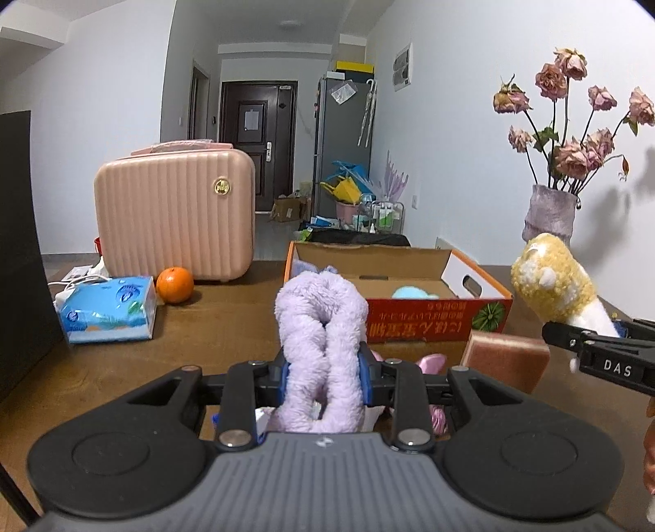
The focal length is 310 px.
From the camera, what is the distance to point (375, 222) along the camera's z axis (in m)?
2.114

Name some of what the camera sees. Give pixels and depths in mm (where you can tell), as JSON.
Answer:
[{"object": "sponge", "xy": [506, 362], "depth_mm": 277}, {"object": "pink suitcase", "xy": [174, 215], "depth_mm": 473}, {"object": "fluffy lilac scrunchie", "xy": [321, 323], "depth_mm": 137}, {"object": "open red cardboard box", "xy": [434, 323], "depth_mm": 392}, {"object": "blue tissue pack", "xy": [109, 309], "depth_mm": 331}, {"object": "lilac cloth", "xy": [305, 268]}]

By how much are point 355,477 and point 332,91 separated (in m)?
3.217

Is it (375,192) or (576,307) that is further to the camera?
(375,192)

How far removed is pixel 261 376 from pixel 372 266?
20.06 inches

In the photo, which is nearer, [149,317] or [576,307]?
[576,307]

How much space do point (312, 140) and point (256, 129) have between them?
3.015ft

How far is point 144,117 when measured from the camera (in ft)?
6.900

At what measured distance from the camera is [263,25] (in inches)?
113.89

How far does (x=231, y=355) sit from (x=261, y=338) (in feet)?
0.172

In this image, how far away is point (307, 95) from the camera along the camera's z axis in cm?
419.5

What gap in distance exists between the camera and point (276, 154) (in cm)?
452.8

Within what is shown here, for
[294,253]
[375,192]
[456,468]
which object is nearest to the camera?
[456,468]

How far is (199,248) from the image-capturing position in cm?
50.4

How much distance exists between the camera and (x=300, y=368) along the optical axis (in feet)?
0.374

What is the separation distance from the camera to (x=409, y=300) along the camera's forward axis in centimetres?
37.3

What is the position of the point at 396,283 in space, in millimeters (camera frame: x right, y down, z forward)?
(139, 19, 592)

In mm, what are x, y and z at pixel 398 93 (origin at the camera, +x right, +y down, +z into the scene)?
(584, -1461, 2126)
